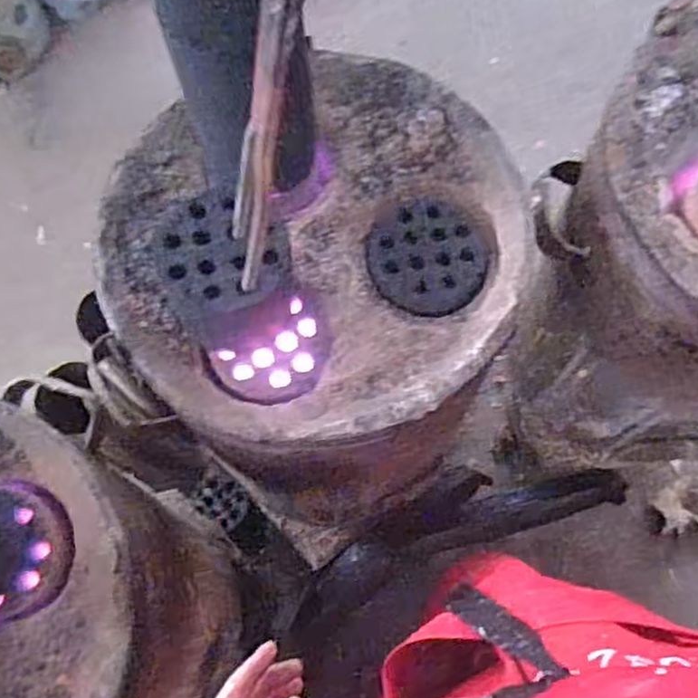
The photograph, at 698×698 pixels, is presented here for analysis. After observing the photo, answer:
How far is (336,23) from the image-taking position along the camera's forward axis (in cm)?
200.1

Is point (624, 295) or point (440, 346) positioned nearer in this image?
point (440, 346)

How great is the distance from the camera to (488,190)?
0.663m

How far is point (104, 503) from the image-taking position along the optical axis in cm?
55.5

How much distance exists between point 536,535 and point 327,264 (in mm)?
960

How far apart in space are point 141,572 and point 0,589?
10.3 cm

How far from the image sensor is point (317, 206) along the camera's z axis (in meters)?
0.664

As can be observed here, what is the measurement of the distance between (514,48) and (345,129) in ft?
4.330

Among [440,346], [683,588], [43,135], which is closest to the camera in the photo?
[440,346]

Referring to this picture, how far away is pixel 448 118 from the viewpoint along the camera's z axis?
679mm

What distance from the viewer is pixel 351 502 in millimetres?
1047

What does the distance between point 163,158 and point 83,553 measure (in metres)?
0.352

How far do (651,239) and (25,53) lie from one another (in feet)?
5.193

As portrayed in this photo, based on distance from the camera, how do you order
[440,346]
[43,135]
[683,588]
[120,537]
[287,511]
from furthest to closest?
[43,135]
[683,588]
[287,511]
[440,346]
[120,537]

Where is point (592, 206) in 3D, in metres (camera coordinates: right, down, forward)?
(0.230, -0.130, 0.699)

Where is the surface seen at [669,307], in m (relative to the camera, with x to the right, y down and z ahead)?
(0.287, -0.034, 0.652)

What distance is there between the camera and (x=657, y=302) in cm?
66.1

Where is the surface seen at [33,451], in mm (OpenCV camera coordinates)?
(-250, 84, 572)

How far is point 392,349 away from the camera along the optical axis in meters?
0.615

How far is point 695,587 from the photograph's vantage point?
135.8cm

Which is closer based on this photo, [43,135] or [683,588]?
[683,588]

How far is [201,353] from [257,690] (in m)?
0.291

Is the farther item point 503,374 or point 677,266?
point 503,374
